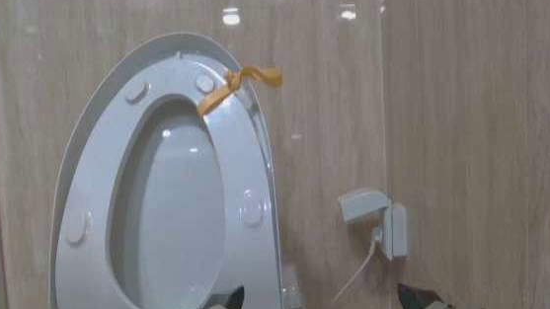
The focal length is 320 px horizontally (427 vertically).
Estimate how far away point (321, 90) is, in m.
0.850
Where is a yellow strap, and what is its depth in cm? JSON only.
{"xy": [271, 76], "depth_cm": 58.9}
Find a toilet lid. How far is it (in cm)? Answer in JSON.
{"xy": [165, 216], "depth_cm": 59.2}
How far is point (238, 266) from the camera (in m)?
0.511
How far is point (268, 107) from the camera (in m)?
0.844
